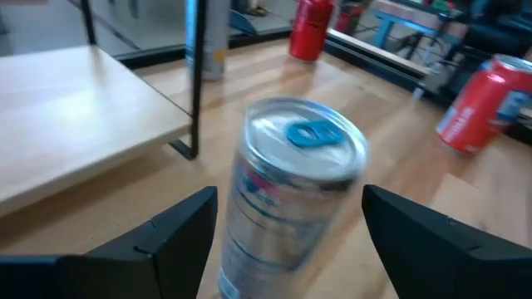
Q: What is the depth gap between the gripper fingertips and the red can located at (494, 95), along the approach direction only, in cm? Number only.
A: 22.4
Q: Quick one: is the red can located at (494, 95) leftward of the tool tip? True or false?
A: False
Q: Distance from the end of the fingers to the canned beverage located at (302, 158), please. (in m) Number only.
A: 0.023
